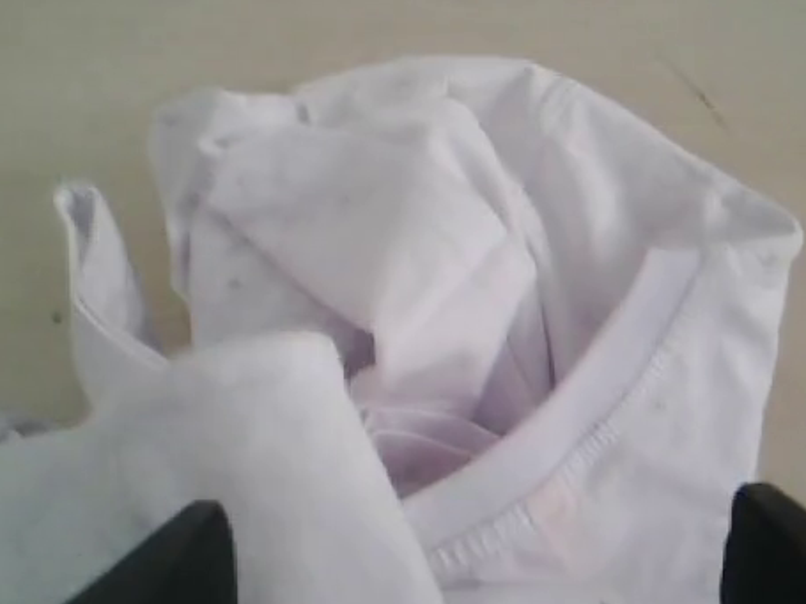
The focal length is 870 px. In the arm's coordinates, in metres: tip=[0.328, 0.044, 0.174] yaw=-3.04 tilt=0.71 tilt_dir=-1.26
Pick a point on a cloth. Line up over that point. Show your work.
Cloth: pixel (410, 264)
Spot straight below the gripper: (563, 599)
Offset right in the picture ≈ -0.038 m
Offset up in the picture ≈ 0.089 m
Picture right, in the arm's axes = (cos(yaw), sin(yaw)) = (cos(-3.04), sin(-3.04)) = (-0.995, -0.101)
Picture up, in the arm's axes = (-sin(yaw), cos(yaw)) = (0.101, -0.995)
Move = offset right × picture right + offset up × picture up = -0.038 × (-0.995, -0.101) + 0.089 × (0.101, -0.995) = (0.047, -0.085) m
Goal = tip + move = (0.328, 0.044) + (0.047, -0.085) = (0.375, -0.041) m
Length of the move = √(0.047² + (-0.085)²) = 0.097 m
Lined up before the move (within 0.02 m)? 0.097 ≥ 0.02, so no
